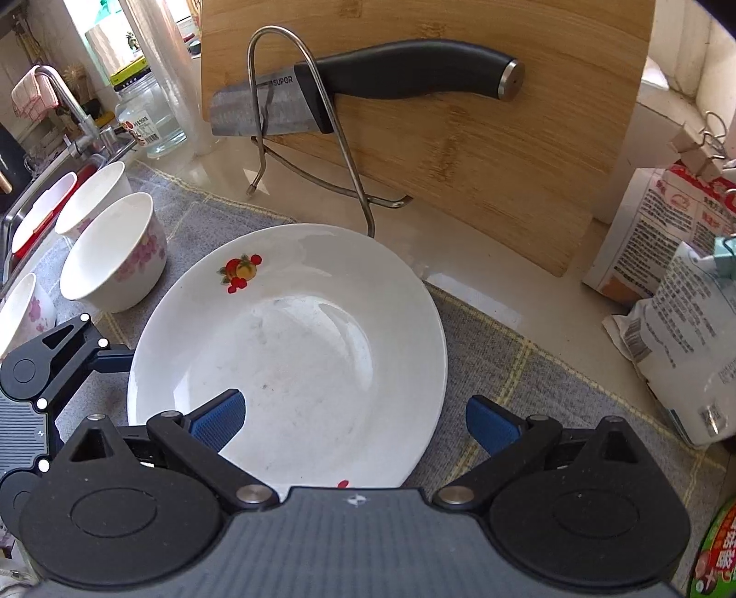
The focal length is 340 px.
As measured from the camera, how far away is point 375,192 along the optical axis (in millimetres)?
253

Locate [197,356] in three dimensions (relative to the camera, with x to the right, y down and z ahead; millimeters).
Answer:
(-100, 26, 198)

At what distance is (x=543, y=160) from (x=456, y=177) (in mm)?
45

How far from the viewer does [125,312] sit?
244mm

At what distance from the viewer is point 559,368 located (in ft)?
0.54

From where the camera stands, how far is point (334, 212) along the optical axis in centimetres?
25.0

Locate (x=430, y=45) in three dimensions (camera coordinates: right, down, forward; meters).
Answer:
(0.029, -0.106, 0.102)

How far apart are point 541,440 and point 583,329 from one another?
5.36 inches

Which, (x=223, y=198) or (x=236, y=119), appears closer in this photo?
(x=236, y=119)

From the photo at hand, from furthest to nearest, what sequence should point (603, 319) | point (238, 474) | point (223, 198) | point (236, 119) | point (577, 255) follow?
point (223, 198) → point (236, 119) → point (577, 255) → point (603, 319) → point (238, 474)

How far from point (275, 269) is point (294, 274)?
0.044 feet

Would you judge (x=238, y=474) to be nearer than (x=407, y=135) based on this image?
Yes

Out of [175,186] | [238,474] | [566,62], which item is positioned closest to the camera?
[238,474]

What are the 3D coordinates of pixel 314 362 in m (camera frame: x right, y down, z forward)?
(-0.023, 0.026, 0.187)

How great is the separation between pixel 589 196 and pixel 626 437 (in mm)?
93

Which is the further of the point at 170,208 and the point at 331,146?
the point at 170,208

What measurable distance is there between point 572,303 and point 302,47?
0.690 feet

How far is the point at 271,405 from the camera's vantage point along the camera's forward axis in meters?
0.18

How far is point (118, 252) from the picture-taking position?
0.24m

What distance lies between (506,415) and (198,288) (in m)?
0.19

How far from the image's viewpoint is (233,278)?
21.3 centimetres

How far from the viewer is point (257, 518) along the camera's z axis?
5.0 cm

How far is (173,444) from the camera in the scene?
0.228 feet
